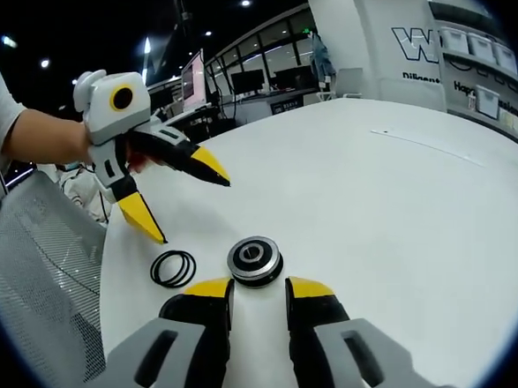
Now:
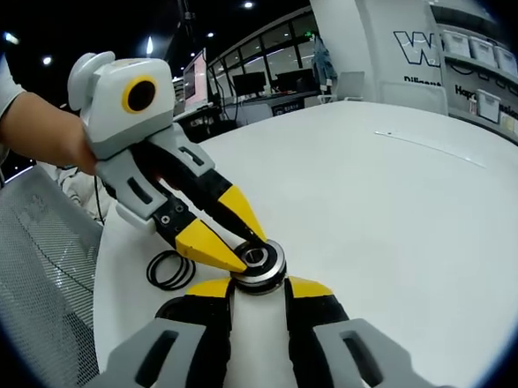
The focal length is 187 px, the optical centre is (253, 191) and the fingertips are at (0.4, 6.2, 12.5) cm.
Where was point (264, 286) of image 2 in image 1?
[260, 280]
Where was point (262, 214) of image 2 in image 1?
[260, 212]
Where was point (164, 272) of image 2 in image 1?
[167, 270]
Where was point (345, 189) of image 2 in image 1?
[340, 188]
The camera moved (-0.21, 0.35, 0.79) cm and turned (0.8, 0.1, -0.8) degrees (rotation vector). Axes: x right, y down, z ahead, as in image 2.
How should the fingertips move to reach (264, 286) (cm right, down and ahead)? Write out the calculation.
In image 1: (260, 280)
Lens distortion: small
Corrected for the turn = (260, 280) rotated by (-0.8, -0.1, 0.8) degrees = (258, 283)
Disparity in x = 258 - 264 = -6 px, too small to triangulate
Depth by eye ~ 11.7 cm
Right of the camera ~ 0.7 cm
Down from the camera ~ 6.6 cm
From the fingertips = (right, down, depth) - fingertips = (0.7, 6.6, 11.7) - (0.4, 6.2, 12.5) = (0.3, 0.4, -0.8) cm
Would the fingertips close on that exact spot? yes
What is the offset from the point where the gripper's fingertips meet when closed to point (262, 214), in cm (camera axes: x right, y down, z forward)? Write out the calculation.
In image 1: (260, 212)
Lens distortion: small
Corrected for the turn = (260, 212) rotated by (-0.8, -0.1, 0.8) degrees = (259, 215)
Disparity in x = 259 - 262 = -3 px, too small to triangulate
Depth by eye ~ 20.2 cm
Right of the camera = (x - centre x) * depth / focal length = (262 - 253) * 20.2 / 187 = 1.0 cm
Down from the camera = (y - centre y) * depth / focal length = (214 - 191) * 20.2 / 187 = 2.5 cm
From the fingertips = (right, down, depth) - fingertips = (1.0, 2.5, 20.2) - (0.4, 6.2, 12.5) = (0.6, -3.7, 7.7) cm
Would the fingertips close on that exact spot? no
